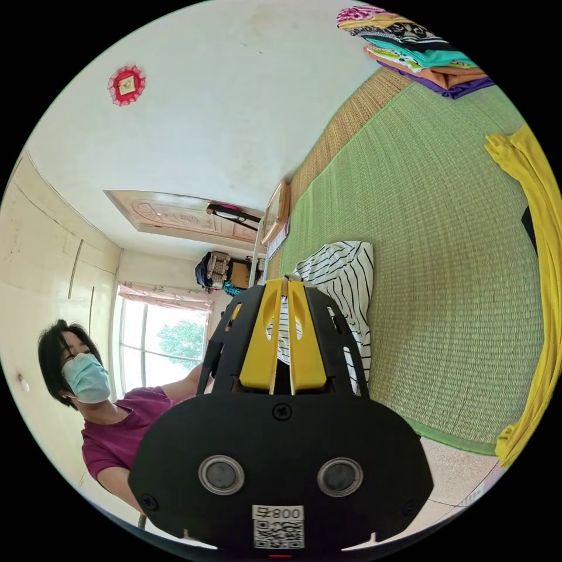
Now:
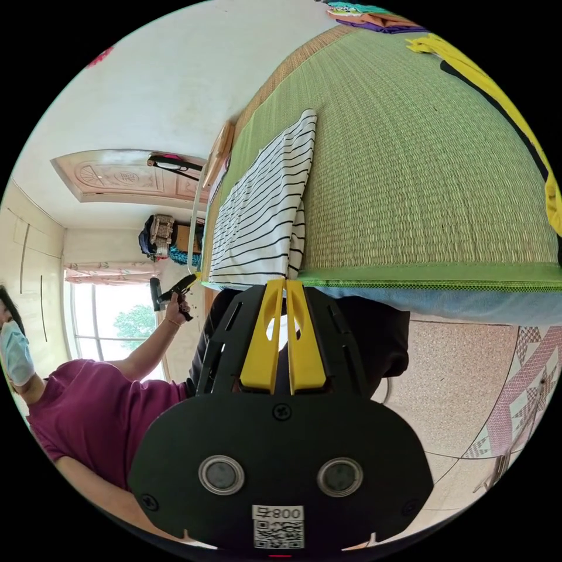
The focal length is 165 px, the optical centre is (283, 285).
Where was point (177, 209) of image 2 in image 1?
[233, 249]
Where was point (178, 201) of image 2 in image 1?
[235, 241]
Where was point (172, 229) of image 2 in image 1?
[228, 266]
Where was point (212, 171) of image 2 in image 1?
[271, 233]
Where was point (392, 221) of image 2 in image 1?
[417, 395]
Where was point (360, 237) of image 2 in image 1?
[397, 395]
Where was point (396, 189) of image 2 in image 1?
[427, 375]
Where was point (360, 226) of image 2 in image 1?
[398, 388]
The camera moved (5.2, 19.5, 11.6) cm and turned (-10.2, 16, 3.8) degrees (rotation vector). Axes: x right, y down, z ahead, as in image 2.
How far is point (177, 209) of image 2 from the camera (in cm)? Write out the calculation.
Match in image 1: (233, 249)
Lens distortion: too large to triangulate
Depth by eye ≈ 205.0 cm
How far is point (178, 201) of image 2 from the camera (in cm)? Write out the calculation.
Match in image 1: (235, 241)
Lens distortion: too large to triangulate
Depth by eye ≈ 197.0 cm
